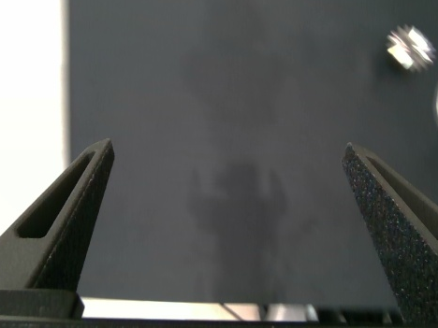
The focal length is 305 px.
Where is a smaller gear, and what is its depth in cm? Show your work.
Pixel: (410, 48)
Endpoints: (392, 31), (427, 65)
Apparent size = sqrt((427 - 392)^2 + (65 - 31)^2) = 49 px
True size: about 6.1 cm
Depth = focal length * true size / apparent size = 305 * 6.1 / 49 = 38.0 cm
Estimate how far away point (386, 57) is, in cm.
39.0
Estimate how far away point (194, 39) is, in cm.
42.2
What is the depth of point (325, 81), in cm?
40.1
